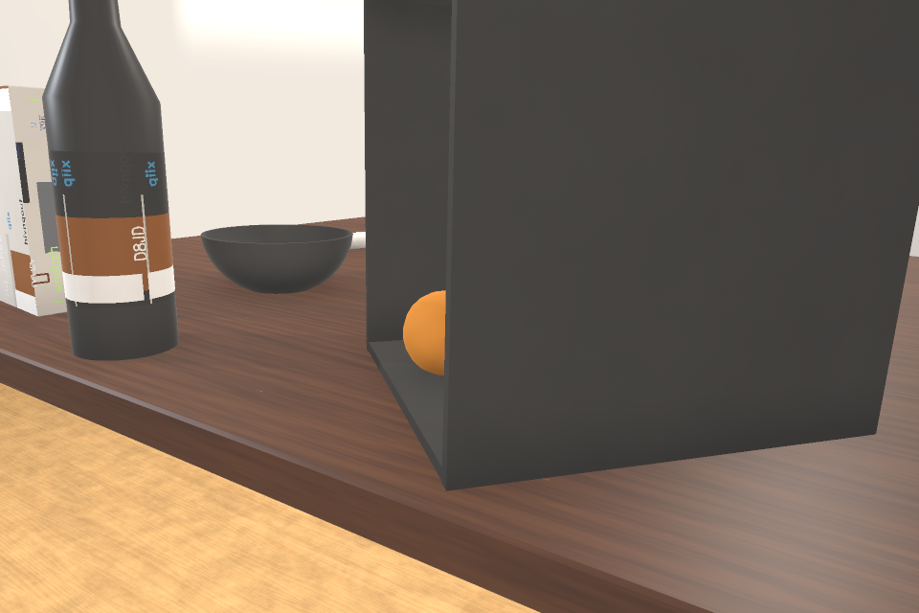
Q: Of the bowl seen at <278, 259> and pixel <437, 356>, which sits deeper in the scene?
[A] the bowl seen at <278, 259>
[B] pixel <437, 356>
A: A
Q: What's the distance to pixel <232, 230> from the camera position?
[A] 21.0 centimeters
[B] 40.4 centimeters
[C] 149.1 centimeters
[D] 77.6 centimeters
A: D
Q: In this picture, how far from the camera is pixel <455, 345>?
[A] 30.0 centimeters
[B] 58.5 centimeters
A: A
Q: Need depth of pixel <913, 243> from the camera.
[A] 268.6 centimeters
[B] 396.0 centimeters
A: A
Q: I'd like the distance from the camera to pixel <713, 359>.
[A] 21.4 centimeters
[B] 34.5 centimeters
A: B
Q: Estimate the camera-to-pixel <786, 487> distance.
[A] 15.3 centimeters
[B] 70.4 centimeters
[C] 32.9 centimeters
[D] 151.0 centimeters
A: C
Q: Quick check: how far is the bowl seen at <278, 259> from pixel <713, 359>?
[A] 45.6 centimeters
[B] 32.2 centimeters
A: A
